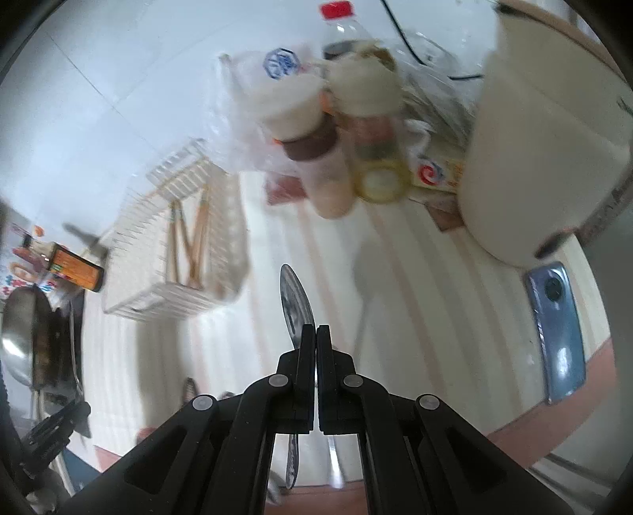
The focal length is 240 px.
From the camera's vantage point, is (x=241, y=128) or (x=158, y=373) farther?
(x=158, y=373)

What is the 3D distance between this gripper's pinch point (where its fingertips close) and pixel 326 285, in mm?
137

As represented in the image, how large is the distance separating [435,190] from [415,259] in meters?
0.098

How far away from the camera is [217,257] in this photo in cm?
30.6

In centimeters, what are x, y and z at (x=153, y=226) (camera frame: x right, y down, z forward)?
(-32.3, -8.6, 41.0)

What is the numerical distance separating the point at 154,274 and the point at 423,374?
1.388 feet

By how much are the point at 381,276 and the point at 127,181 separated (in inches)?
18.12

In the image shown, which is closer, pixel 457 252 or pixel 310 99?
pixel 310 99

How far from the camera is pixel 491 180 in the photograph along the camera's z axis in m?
0.163

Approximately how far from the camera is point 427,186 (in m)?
0.263

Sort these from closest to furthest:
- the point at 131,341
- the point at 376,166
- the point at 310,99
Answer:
the point at 310,99 → the point at 376,166 → the point at 131,341

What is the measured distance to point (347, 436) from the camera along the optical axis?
0.655ft

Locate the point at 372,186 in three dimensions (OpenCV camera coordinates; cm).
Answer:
(7.2, -10.3, 28.6)

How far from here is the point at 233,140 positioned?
248mm

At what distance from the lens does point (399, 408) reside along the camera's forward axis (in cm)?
6.7

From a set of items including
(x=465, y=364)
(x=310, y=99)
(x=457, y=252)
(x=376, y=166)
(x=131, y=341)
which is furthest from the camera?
(x=131, y=341)

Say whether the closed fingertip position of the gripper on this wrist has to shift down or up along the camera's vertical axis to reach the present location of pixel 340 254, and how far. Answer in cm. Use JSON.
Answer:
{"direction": "up", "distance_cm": 5.3}

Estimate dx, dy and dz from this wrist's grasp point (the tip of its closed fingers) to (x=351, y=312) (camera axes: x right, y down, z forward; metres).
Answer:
(0.037, 0.007, 0.117)

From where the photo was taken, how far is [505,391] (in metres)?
0.166

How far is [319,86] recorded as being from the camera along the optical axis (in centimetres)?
15.5

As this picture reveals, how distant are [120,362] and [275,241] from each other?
366 mm

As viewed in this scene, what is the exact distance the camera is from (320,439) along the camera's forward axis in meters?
0.205

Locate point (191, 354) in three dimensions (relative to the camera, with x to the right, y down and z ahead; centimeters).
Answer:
(-16.3, 11.2, 28.1)

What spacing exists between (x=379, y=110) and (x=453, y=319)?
0.672ft

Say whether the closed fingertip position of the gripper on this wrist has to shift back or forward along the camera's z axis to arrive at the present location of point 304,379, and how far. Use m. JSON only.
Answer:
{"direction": "back", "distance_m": 0.047}

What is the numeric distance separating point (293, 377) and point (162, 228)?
43.7cm
